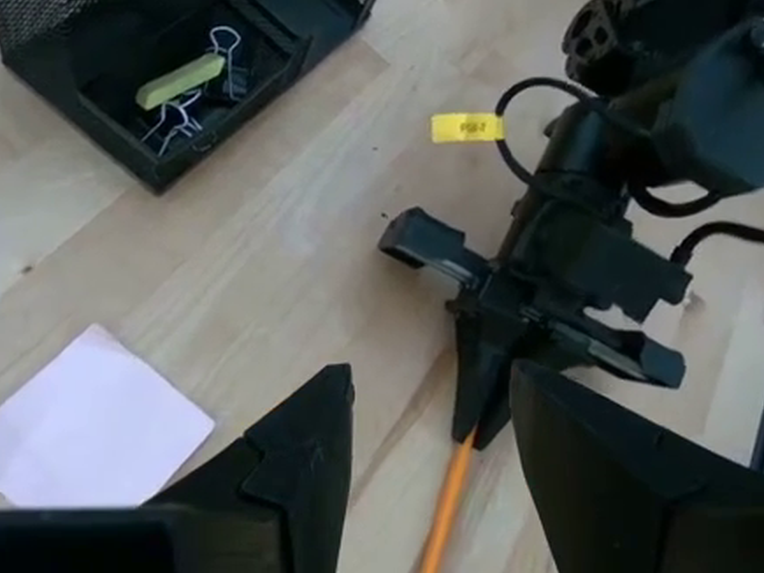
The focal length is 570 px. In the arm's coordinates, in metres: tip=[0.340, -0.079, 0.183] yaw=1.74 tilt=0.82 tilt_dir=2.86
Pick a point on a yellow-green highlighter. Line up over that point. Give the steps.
Yellow-green highlighter: at (183, 79)
Spot straight below the gripper: (228, 451)
Error right in the image ~ -0.045 m
Error up in the image ~ 0.182 m
Image right, in the arm's axes = (cos(yaw), sin(yaw)) = (cos(1.74), sin(1.74)) = (-0.168, 0.986)
Image up, in the arm's axes = (-sin(yaw), cos(yaw)) = (-0.986, -0.168)
Move = error right * image right + error up * image up = -0.045 * (-0.168, 0.986) + 0.182 * (-0.986, -0.168) = (-0.172, -0.075) m
New position = tip + move = (0.340, -0.079) + (-0.172, -0.075) = (0.168, -0.154) m
Distance to move = sqrt((-0.172)**2 + (-0.075)**2) = 0.188 m
Lined up to begin with (within 0.02 m)? 0.188 >= 0.02, so no
